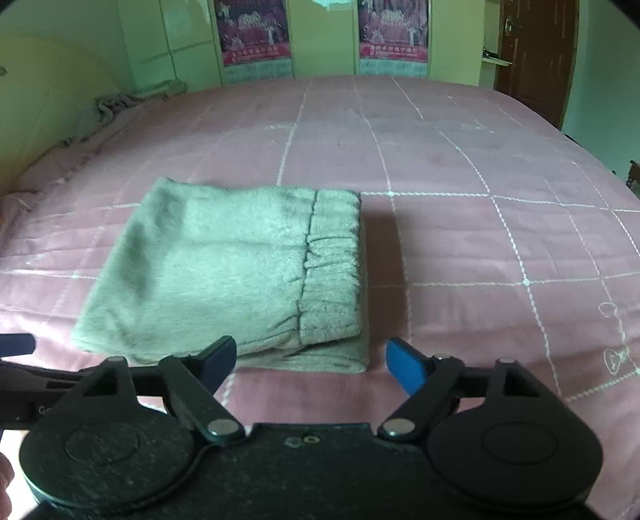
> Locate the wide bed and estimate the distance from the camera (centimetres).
(x=460, y=168), 42.8 cm
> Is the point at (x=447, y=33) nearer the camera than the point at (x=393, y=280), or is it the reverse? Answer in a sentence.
Looking at the point at (x=447, y=33) and the point at (x=393, y=280), the camera sits closer to the point at (x=393, y=280).
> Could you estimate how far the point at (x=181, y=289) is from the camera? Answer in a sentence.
Along the camera's viewing axis, the point at (x=181, y=289) is 26.1 cm out.
